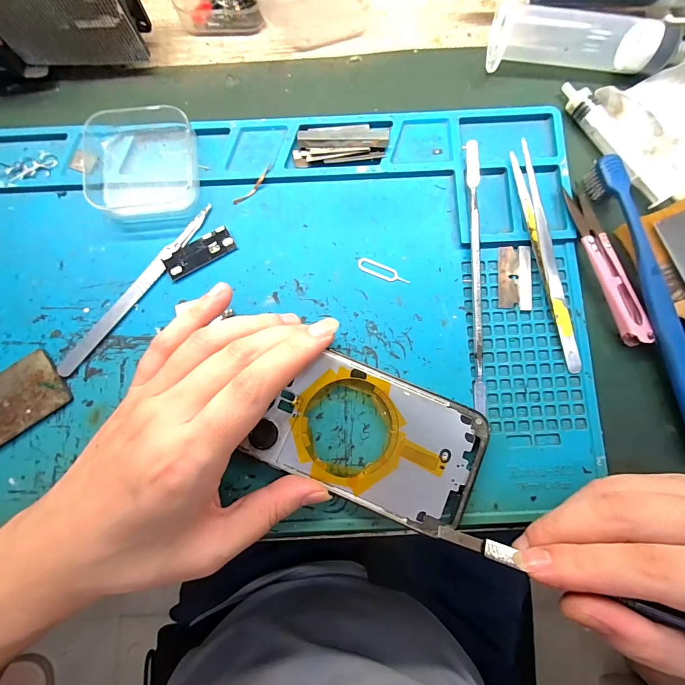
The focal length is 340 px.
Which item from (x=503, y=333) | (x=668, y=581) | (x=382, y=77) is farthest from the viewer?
(x=382, y=77)

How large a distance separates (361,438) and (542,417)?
0.343ft

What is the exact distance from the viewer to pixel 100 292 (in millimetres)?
204

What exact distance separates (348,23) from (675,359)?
29.4 centimetres

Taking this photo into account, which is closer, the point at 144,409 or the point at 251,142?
the point at 144,409

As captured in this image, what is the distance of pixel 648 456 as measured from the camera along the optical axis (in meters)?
0.191

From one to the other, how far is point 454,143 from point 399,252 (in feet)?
0.259

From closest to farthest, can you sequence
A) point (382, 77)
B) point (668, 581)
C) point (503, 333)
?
1. point (668, 581)
2. point (503, 333)
3. point (382, 77)

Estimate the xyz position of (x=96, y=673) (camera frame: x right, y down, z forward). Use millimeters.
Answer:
(-659, 888, 899)

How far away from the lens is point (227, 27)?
226 millimetres

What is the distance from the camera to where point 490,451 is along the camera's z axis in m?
0.191

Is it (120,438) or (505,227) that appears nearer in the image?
(120,438)

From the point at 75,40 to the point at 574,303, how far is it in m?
0.335

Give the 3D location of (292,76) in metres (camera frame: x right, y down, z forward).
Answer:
(-0.033, -0.178, 0.225)

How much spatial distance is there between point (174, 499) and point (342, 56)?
0.278m

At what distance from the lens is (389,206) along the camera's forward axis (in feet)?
0.688

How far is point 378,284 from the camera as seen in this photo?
0.668ft

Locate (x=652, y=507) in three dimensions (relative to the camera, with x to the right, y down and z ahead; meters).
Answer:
(0.130, 0.069, 0.141)

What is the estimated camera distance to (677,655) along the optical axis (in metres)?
0.130

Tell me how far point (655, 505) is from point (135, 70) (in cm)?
37.8

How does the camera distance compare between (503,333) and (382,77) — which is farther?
(382,77)

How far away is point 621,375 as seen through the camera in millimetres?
198

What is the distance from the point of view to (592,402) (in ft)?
0.629
